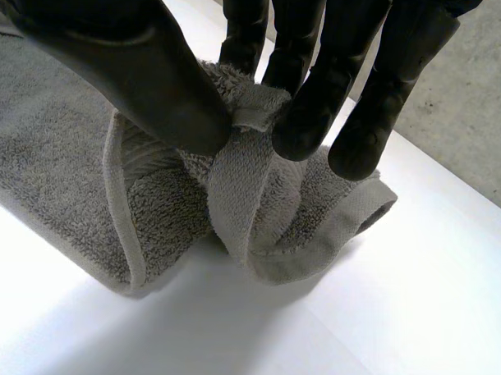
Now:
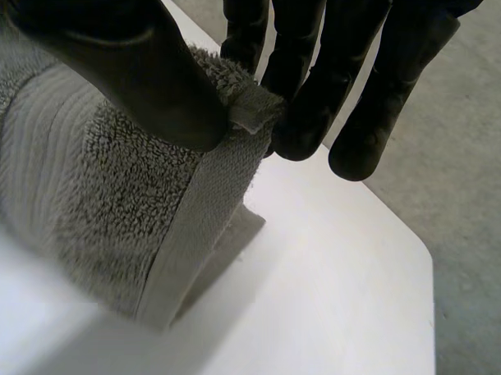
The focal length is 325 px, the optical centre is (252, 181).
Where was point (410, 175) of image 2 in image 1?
out of view
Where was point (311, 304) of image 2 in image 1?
out of view
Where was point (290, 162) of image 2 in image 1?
[437, 198]
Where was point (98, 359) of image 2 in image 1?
out of view
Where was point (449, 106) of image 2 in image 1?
out of view
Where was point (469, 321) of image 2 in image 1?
out of view
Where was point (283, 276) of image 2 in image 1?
out of view
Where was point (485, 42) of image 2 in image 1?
out of view
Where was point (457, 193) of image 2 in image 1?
out of view
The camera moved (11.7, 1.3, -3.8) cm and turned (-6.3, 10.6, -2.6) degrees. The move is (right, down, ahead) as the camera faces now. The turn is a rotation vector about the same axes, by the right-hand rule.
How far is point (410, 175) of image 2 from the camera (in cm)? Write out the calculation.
Match in image 1: out of view, so can't triangulate
Estimated depth: about 65.4 cm
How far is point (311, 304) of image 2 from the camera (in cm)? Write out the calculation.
Match in image 1: out of view, so can't triangulate
Estimated depth: about 35.3 cm
